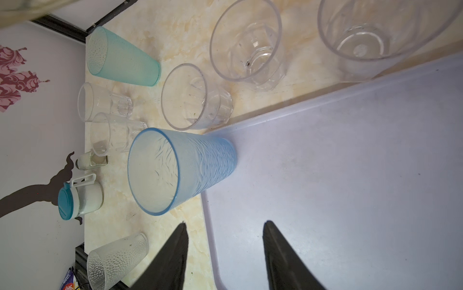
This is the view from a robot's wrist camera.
The tray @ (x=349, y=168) is located 7.2 inches from the end effector's fingertips.
Aligning the claw with the short tumbler @ (x=179, y=163) in the gripper's frame takes 1.6 inches to the left and 0.1 inches up.
Only counting the approach direction, the short tumbler @ (x=179, y=163) is forward of the fingertip plane by 2.4 inches.
